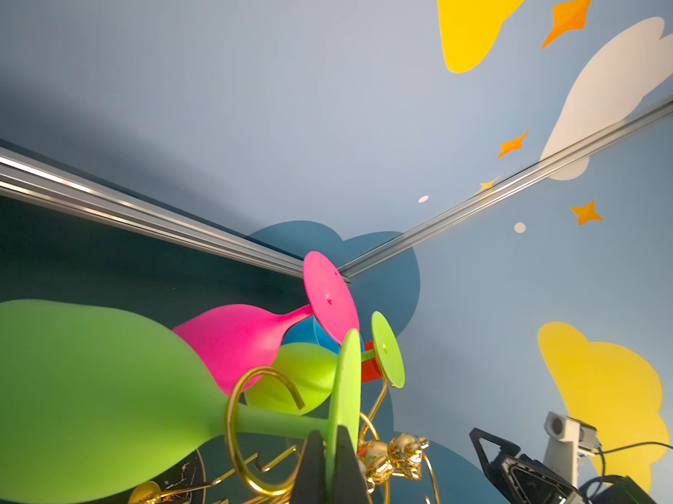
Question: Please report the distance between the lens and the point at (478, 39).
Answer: Maybe 37.4 cm.

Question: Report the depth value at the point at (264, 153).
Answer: Roughly 41.3 cm from the viewpoint.

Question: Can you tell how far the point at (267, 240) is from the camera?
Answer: Around 63.1 cm.

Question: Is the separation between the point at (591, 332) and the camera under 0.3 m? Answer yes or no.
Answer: no

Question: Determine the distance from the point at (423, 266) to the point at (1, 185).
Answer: Around 82.5 cm.

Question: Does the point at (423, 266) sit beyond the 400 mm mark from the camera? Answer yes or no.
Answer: yes

